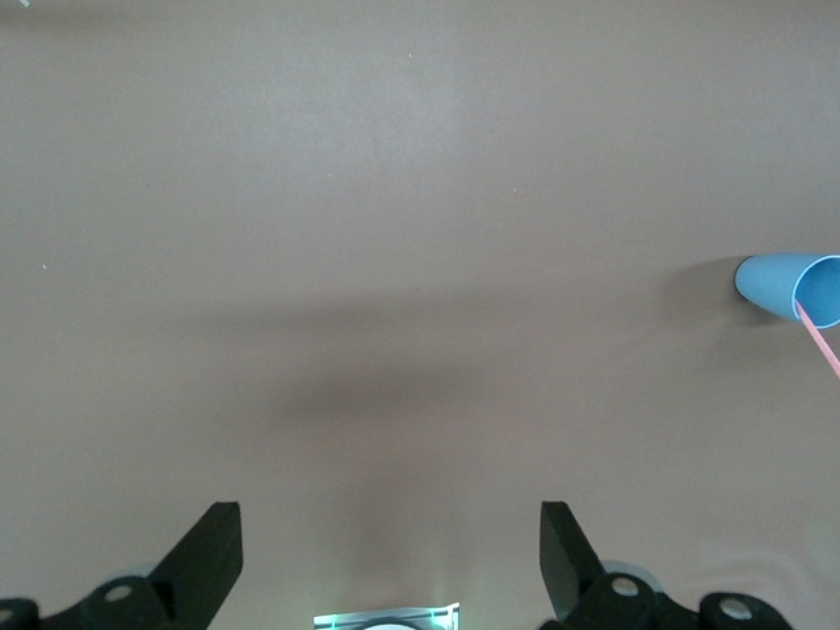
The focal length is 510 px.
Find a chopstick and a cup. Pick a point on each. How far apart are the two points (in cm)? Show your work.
Chopstick: pixel (819, 337), depth ≈ 48.0 cm
Cup: pixel (792, 286), depth ≈ 51.1 cm
Offset across the image ≈ 5.1 cm
Depth offset = 51.1 − 48.0 = 3.1 cm
Distance = √(offset across the image² + depth offset²) = √(5.1² + 3.1²) = 6.0 cm
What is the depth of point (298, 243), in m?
0.544
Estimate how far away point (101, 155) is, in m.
0.500
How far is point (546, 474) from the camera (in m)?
0.655
